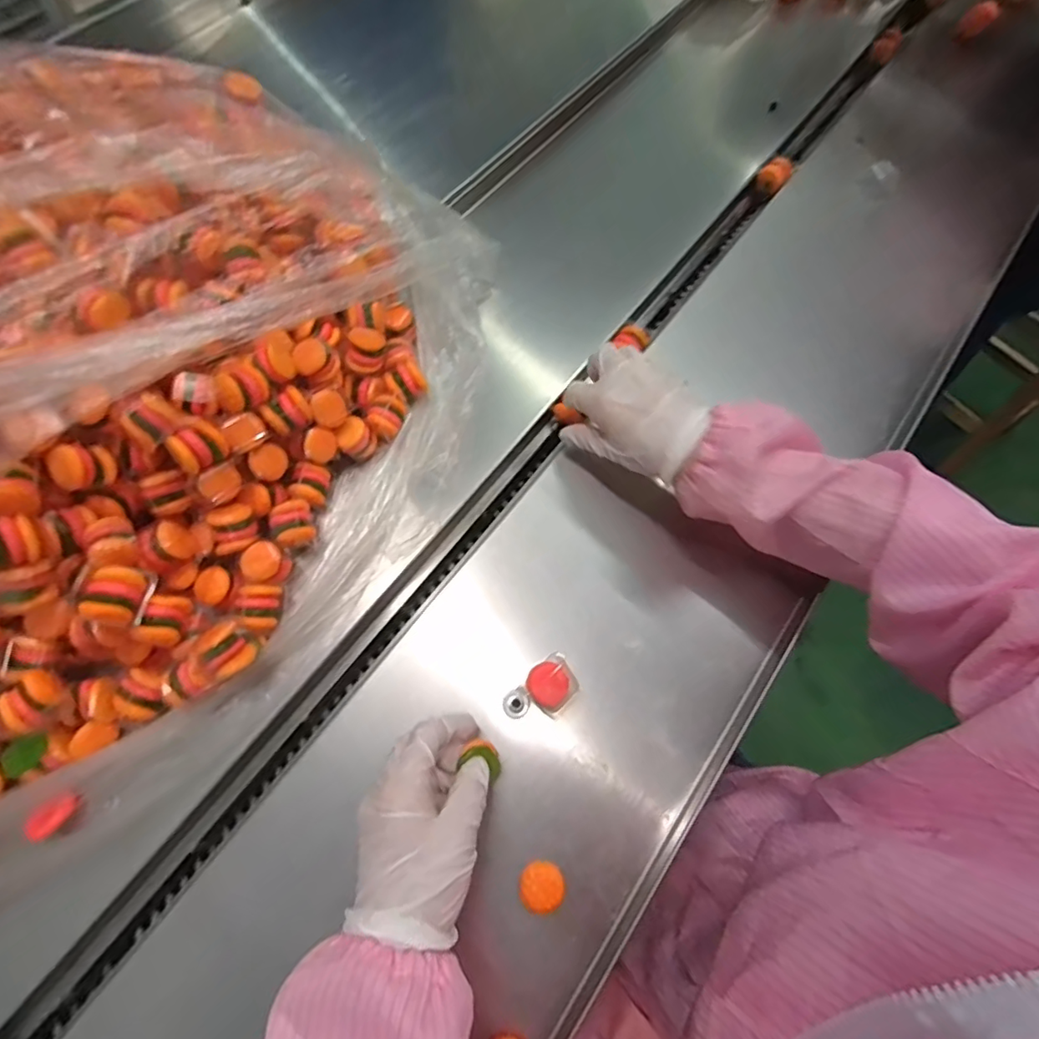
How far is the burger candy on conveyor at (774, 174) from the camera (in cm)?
60.8
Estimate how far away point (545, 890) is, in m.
0.330
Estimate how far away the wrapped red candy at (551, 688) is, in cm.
37.8
